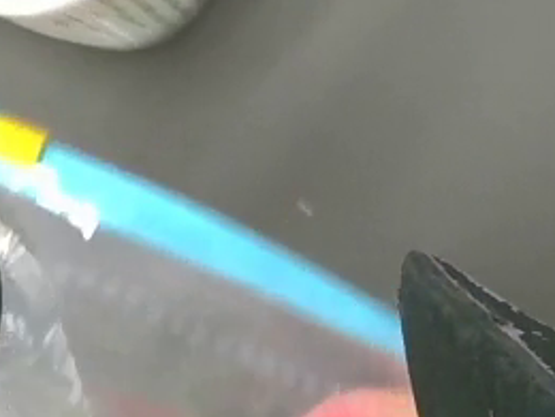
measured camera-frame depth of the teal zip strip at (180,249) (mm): 196
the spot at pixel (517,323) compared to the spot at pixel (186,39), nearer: spot at pixel (517,323)
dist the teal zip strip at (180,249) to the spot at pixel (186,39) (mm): 297
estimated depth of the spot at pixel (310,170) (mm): 412
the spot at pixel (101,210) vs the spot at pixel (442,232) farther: spot at pixel (442,232)
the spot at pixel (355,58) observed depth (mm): 425
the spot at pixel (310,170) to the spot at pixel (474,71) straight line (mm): 90
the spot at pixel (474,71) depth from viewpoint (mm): 398
